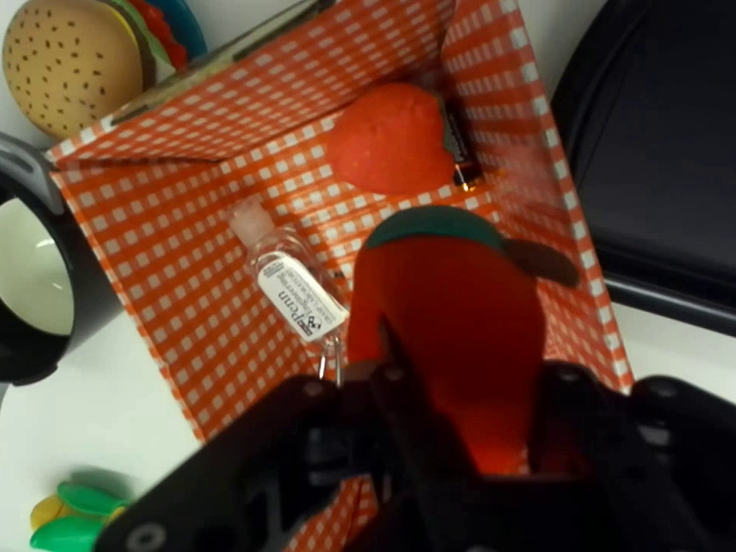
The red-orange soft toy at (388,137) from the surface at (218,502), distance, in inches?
roughly 6.8in
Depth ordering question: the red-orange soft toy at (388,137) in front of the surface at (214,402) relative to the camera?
yes
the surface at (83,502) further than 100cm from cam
no
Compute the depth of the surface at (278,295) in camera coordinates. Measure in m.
I'd estimate 0.298m.
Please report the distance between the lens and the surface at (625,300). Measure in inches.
I'd estimate 10.8in.
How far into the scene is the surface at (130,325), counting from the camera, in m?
About 0.364m from the camera.
